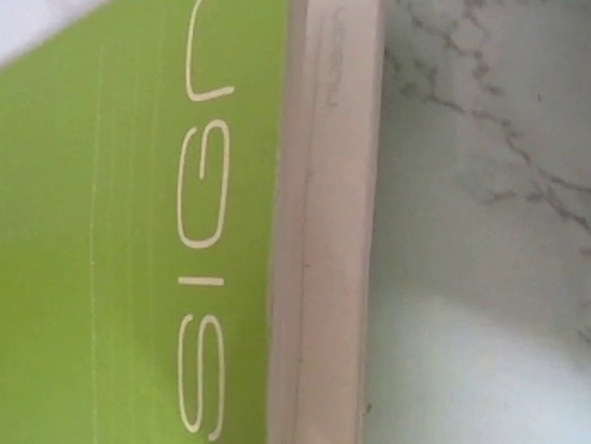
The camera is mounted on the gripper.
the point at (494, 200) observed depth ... 12 cm
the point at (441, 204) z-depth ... 13 cm
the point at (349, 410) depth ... 11 cm
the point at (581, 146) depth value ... 12 cm
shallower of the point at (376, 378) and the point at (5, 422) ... the point at (376, 378)
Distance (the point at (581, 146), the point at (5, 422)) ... 16 cm
